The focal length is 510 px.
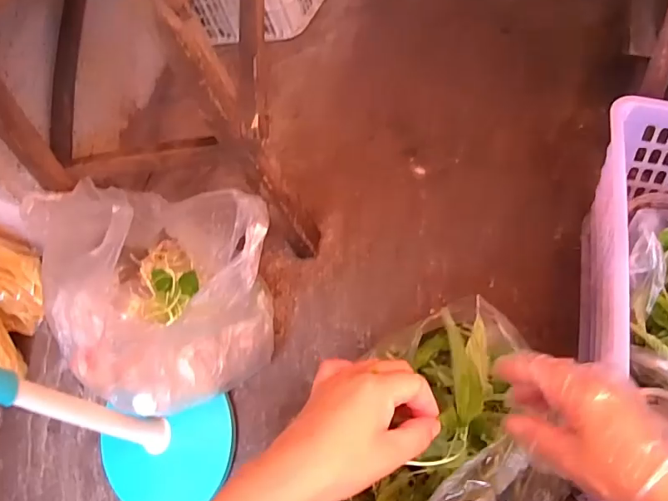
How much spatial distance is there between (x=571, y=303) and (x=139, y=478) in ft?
2.507

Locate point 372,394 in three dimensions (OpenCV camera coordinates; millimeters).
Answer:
(21, 84, 293)

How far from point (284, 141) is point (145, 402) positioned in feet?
1.818

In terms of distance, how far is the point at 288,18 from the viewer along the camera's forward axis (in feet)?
3.647

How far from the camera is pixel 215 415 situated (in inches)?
29.53

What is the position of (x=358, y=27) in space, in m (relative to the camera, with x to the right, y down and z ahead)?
(0.030, -0.514, 1.101)

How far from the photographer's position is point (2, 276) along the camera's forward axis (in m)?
0.815

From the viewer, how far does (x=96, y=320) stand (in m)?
0.716

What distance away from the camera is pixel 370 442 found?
0.941 ft

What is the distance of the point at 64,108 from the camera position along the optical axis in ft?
2.741

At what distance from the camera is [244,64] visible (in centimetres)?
63.5

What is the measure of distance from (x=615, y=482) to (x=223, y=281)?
447 millimetres

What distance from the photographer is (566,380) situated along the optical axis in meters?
0.291

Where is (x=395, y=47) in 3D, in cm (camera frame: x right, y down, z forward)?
(10.9, -43.6, 103.0)

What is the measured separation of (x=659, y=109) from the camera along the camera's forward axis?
0.531m
